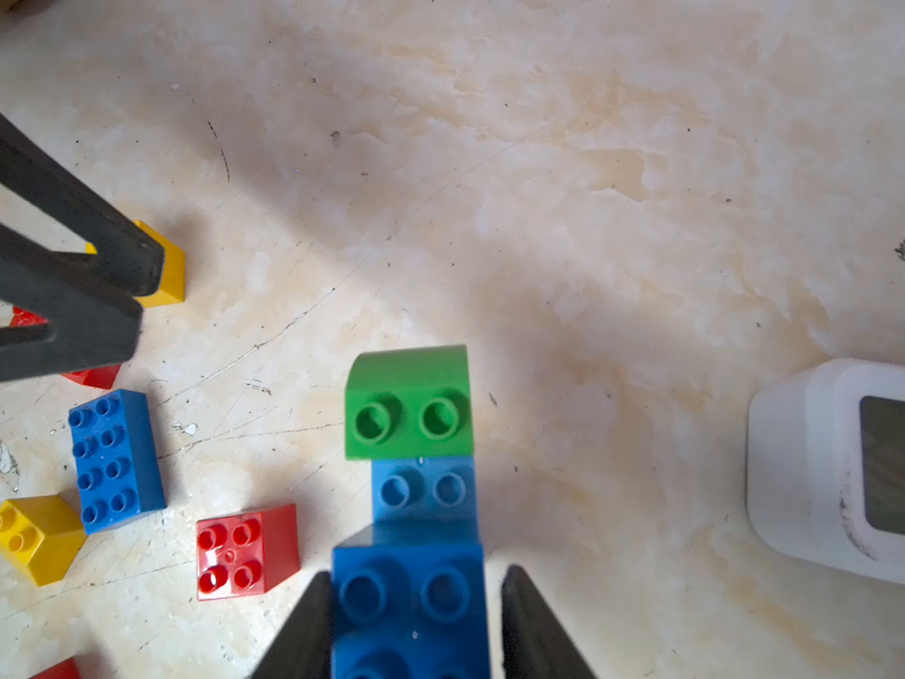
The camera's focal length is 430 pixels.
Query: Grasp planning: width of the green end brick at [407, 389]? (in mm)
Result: 30 mm
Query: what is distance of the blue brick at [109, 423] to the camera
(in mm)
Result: 229 mm
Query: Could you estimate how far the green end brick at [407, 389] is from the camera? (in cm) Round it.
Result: 10 cm
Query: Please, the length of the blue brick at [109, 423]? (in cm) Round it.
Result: 6 cm
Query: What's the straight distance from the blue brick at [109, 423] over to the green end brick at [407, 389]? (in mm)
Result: 205 mm
